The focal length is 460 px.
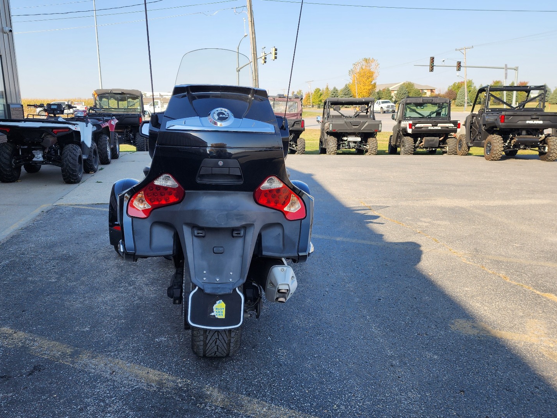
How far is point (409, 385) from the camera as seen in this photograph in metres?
2.81

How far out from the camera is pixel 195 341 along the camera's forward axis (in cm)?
287

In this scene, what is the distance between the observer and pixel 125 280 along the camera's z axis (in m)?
4.25

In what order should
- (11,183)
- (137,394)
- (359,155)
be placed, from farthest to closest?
(359,155) > (11,183) > (137,394)

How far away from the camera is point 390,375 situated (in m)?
2.91

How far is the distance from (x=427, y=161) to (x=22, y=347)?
14295 millimetres

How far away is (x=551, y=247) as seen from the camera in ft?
19.1

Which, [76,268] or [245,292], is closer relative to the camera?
[245,292]

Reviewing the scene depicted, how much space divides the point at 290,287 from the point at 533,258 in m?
3.76

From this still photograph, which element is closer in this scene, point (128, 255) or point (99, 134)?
point (128, 255)

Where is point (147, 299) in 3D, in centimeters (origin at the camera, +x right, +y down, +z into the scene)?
(-113, 78, 385)

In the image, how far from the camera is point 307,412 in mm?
2509

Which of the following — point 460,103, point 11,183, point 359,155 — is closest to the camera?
point 11,183

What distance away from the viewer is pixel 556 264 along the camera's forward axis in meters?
5.22

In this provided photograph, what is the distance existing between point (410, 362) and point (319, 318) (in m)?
0.83

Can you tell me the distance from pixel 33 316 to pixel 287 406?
2.15m

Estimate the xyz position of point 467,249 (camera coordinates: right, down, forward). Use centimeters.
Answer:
(228, 48, 571)

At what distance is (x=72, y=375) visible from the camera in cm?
269

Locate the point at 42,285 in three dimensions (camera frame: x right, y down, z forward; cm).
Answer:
(-216, 70, 403)

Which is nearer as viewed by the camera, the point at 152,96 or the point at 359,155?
the point at 152,96

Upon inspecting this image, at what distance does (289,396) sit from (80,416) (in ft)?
3.77

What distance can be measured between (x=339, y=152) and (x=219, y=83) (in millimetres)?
16051

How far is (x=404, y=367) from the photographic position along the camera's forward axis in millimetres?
2997
